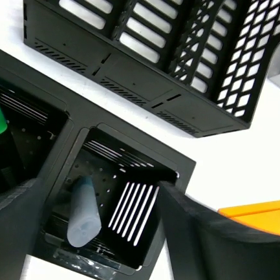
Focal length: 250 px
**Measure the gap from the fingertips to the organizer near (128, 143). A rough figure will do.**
Around 4cm

